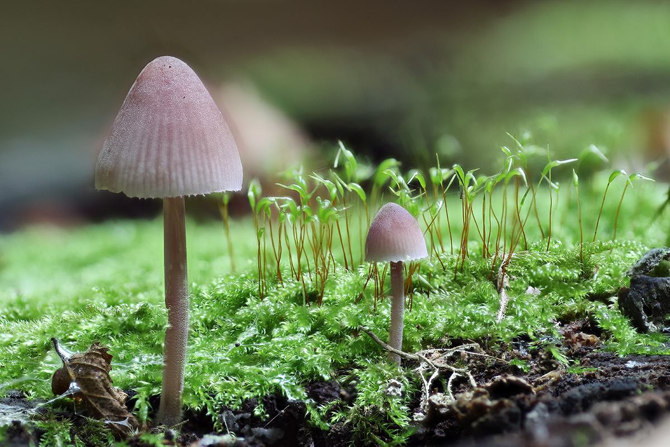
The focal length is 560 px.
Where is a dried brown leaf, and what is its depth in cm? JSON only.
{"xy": [94, 386], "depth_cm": 7.0}
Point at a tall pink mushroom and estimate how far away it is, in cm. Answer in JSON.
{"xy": [170, 171], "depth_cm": 6.3}
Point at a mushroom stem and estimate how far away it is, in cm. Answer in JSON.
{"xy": [174, 309], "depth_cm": 7.3}
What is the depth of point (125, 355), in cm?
8.4
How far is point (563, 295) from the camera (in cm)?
9.0
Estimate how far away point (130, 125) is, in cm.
6.5
